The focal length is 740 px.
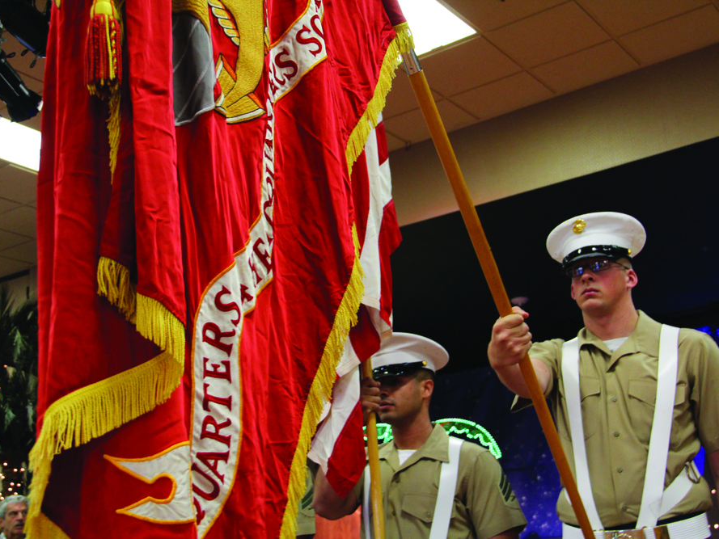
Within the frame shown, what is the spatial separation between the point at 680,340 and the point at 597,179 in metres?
3.07

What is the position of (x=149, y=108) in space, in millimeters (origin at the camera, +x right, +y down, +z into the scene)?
(-290, -222, 1022)

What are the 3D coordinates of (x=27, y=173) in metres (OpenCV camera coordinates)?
(-2.47, -0.72, 5.51)

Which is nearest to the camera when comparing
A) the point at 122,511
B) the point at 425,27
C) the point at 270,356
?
the point at 122,511

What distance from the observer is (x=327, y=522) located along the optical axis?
3345 mm

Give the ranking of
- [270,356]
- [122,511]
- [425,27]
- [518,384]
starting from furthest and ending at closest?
1. [425,27]
2. [518,384]
3. [270,356]
4. [122,511]

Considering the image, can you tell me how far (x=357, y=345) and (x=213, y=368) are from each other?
629 mm

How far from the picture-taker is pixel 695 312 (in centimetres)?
696

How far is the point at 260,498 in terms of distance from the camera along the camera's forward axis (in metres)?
1.11

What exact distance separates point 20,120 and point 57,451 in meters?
3.13

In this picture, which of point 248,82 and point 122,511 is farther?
point 248,82

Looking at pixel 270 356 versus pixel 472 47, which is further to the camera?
pixel 472 47

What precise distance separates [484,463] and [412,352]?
0.54 metres

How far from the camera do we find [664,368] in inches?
78.7

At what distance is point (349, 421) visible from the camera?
1584 mm

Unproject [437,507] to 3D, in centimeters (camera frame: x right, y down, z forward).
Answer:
(26, 81, 250)

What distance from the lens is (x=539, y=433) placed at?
7.43m

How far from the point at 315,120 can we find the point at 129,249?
2.09 ft

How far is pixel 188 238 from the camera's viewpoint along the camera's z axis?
43.6 inches

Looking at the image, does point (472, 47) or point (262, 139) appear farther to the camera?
point (472, 47)

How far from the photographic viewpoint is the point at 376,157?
1.88m

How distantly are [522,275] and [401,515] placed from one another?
4.10 metres

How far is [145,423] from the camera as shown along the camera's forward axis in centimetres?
95
